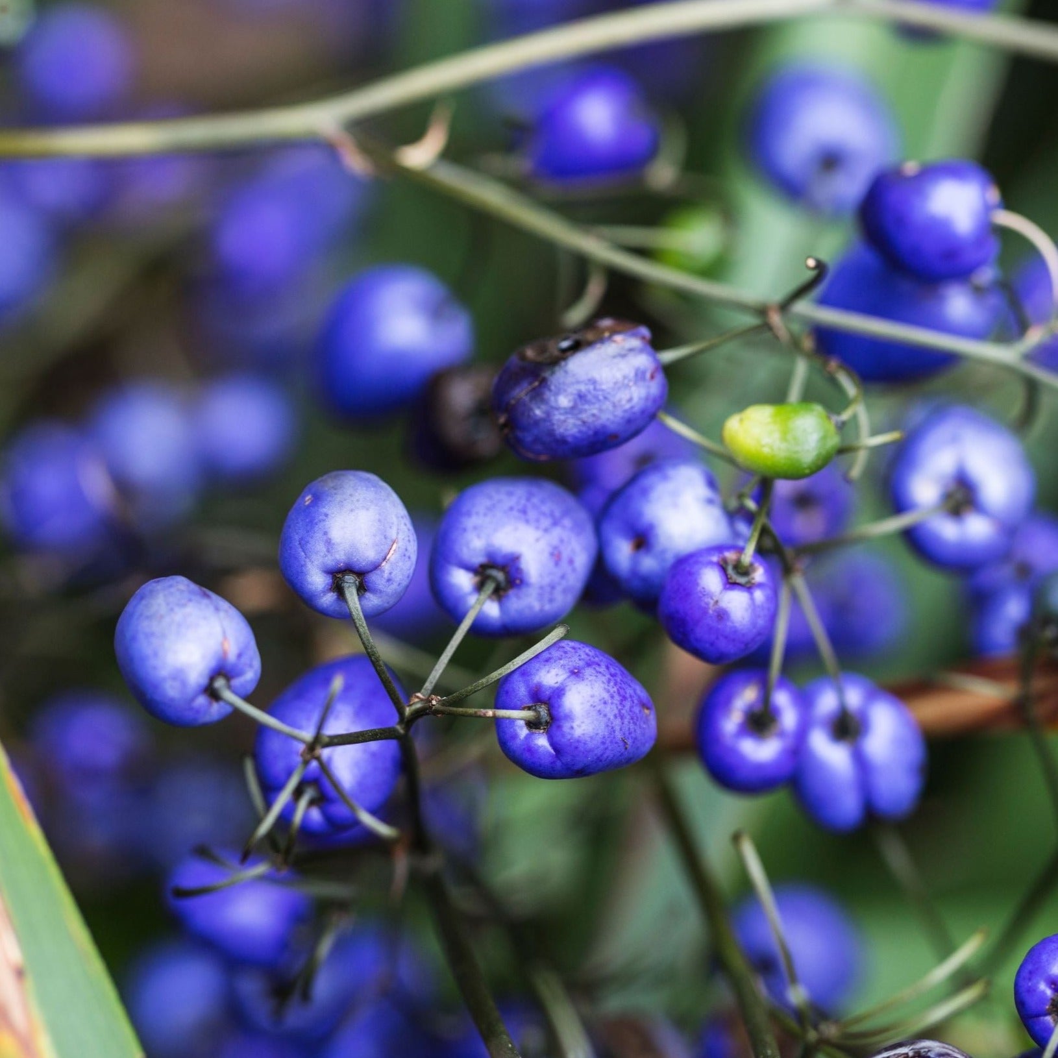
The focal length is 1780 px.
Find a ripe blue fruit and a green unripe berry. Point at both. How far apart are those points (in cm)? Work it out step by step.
Ripe blue fruit: at (345, 762), depth ≈ 11.8 cm
Green unripe berry: at (782, 439), depth ≈ 11.4 cm
Difference across the image ≈ 3.6 cm
Depth difference = 11.8 − 11.4 = 0.4 cm
Total distance = √(difference across the image² + depth difference²) = √(3.6² + 0.4²) = 3.6 cm
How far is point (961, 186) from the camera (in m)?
0.132
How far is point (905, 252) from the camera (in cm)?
13.3
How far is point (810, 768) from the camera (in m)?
0.131
